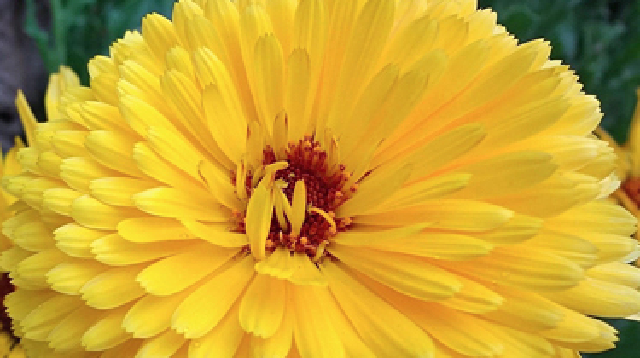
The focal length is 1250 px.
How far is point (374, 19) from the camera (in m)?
0.135
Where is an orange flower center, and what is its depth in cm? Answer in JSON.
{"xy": [318, 196], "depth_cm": 14.4}
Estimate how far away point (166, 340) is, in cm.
13.0
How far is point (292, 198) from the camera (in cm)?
14.0
